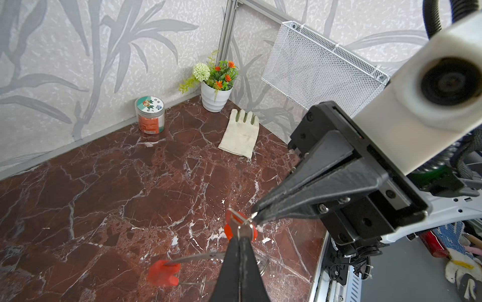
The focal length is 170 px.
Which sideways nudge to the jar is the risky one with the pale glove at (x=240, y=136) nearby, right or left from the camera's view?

Right.

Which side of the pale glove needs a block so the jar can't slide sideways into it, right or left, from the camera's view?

Left.

